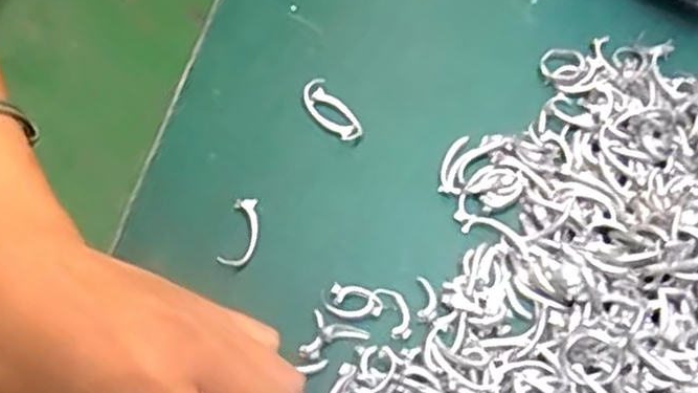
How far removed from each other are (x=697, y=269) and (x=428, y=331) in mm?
108

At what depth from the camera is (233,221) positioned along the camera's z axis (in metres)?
0.33

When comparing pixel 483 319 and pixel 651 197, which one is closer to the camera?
pixel 483 319

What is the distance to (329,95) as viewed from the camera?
357mm

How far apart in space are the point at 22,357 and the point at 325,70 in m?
0.19

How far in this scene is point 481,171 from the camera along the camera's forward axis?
1.138ft

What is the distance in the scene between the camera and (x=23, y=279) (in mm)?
250

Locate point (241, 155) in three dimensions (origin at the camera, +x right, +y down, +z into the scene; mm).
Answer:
(-47, -18, 341)

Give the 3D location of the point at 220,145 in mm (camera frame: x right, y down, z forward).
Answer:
(-56, -22, 343)

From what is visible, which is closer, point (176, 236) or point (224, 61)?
point (176, 236)

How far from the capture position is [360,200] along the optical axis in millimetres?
339

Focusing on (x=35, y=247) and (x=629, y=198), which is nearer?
(x=35, y=247)

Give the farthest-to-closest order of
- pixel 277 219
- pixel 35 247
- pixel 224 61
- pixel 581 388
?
pixel 224 61, pixel 277 219, pixel 581 388, pixel 35 247

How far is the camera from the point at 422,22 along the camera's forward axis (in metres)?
0.39

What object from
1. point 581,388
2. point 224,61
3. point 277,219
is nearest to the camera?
point 581,388

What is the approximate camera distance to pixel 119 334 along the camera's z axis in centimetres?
23.7

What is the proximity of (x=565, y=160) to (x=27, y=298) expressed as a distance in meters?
0.23

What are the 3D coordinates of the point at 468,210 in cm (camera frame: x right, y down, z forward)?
(5.1, 0.6, 33.9)

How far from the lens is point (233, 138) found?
34.5 cm

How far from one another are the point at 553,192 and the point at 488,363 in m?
0.09

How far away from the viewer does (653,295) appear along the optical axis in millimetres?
308

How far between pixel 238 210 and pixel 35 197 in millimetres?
80

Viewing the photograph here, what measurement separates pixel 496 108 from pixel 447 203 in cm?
5.5
